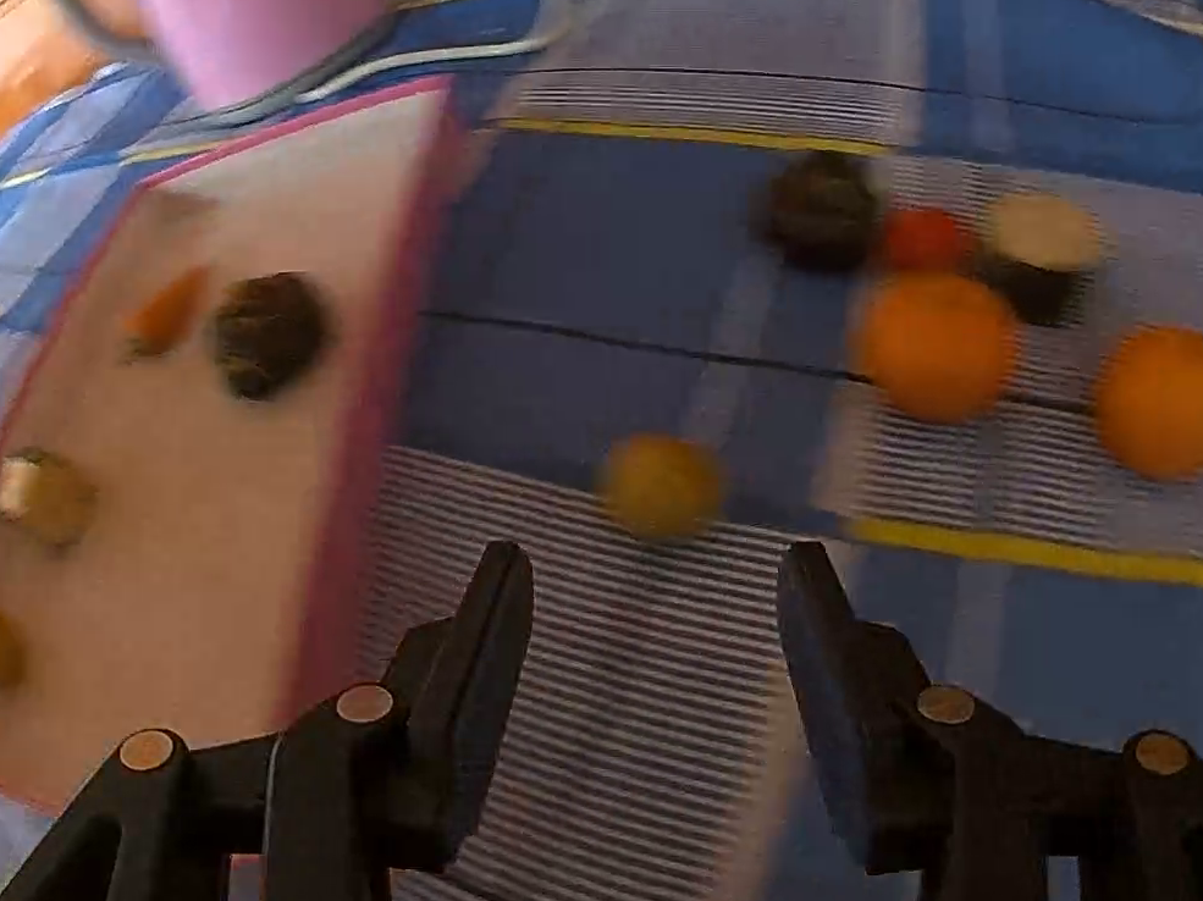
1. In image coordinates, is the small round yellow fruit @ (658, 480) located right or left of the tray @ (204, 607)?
Right.
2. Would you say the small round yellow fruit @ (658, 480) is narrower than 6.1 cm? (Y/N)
Y.
